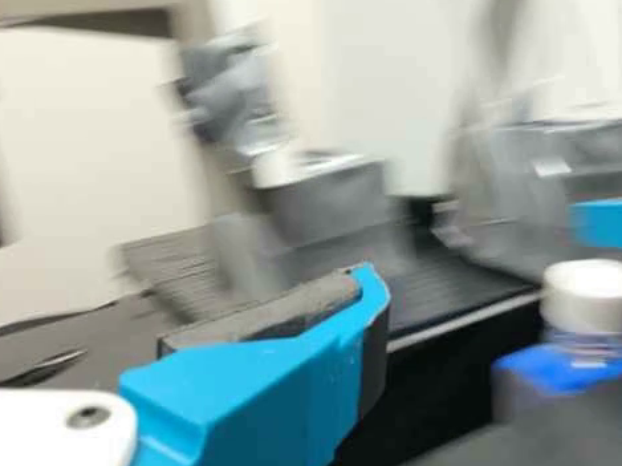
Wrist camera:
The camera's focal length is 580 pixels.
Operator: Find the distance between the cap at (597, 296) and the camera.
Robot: 0.311 meters
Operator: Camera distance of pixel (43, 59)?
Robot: 0.822 meters
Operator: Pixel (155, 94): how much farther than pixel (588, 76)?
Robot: 0.461 meters
